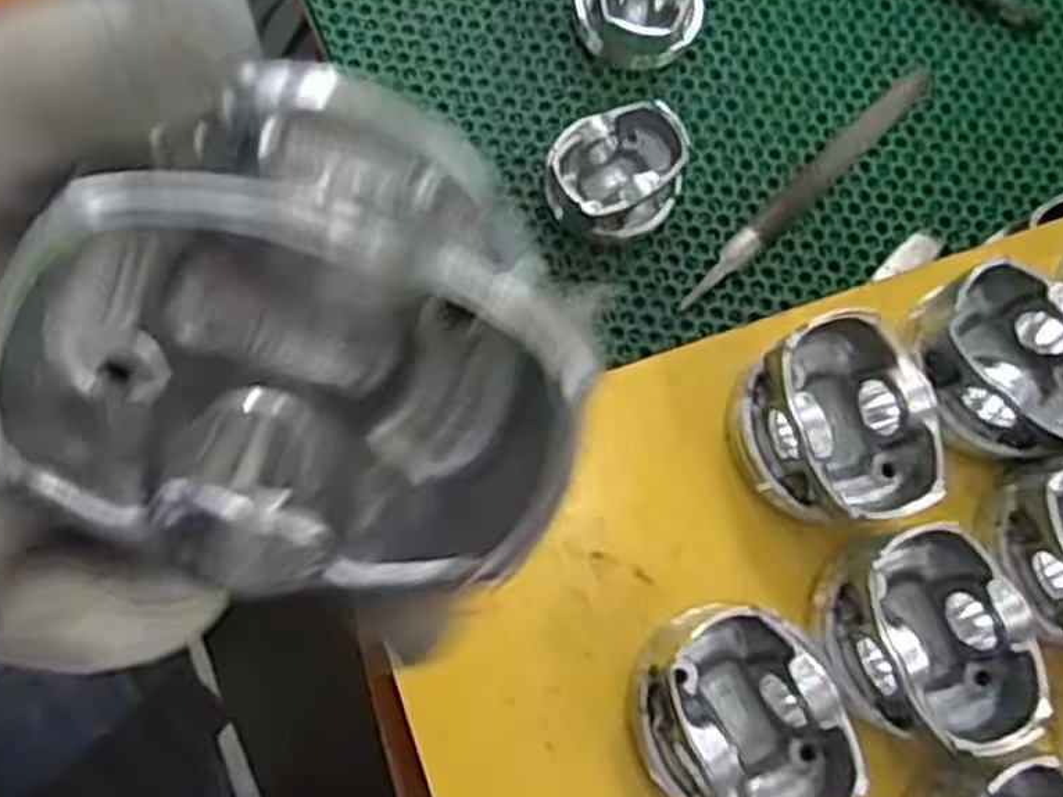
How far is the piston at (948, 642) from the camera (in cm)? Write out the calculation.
Edge pixels: (819, 634), (1038, 634)
Real span ≈ 8.6 cm
Apparent span = 1038 - 819 = 219 px
Focal length ≈ 1050 px
Depth = focal length × real span / apparent span = 1050 × 8.6 / 219 = 41.2 cm
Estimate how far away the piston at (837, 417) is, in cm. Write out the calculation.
Edge pixels: (836, 311), (836, 522)
Real span ≈ 8.7 cm
Apparent span = 522 - 311 = 211 px
Depth = focal length × real span / apparent span = 1050 × 8.7 / 211 = 43.3 cm
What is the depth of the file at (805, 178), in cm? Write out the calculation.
Edge pixels: (678, 312), (925, 71)
Real span ≈ 22.0 cm
Apparent span = √((925 - 678)² + (312 - 71)²) = 345 px
Depth = focal length × real span / apparent span = 1050 × 22.0 / 345 = 67.0 cm
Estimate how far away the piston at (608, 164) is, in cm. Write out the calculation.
Edge pixels: (545, 162), (688, 162)
Real span ≈ 8.7 cm
Apparent span = 688 - 545 = 143 px
Depth = focal length × real span / apparent span = 1050 × 8.7 / 143 = 63.9 cm
